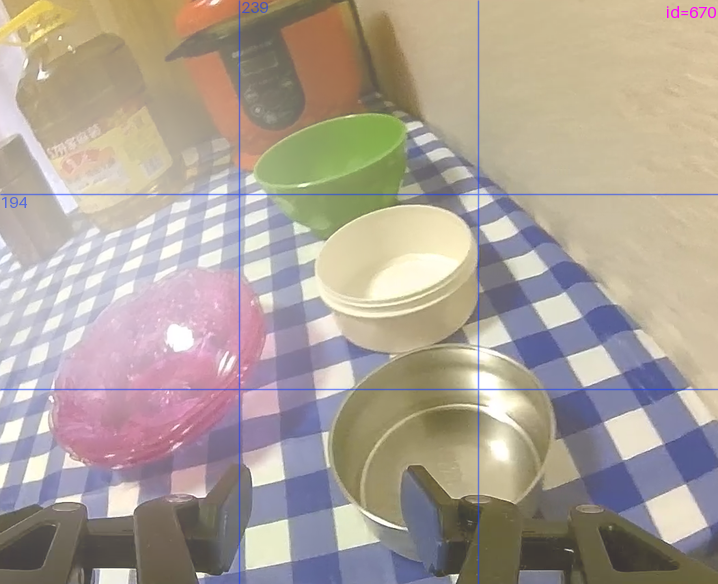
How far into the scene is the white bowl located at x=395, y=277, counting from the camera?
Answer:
0.414 m
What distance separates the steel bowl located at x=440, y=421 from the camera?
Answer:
0.297 m
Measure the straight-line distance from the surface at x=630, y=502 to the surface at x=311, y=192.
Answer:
0.333 m
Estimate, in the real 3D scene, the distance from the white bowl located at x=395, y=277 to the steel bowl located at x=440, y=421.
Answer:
0.148 m
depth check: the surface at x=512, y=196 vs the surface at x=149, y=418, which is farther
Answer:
the surface at x=512, y=196
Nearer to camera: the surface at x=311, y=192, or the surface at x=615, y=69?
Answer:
the surface at x=615, y=69
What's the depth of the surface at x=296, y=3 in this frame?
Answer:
0.538 m
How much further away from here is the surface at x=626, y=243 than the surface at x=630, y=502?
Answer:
0.086 m
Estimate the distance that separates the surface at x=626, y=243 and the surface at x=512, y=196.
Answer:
0.184 m
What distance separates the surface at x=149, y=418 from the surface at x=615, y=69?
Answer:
0.392 m
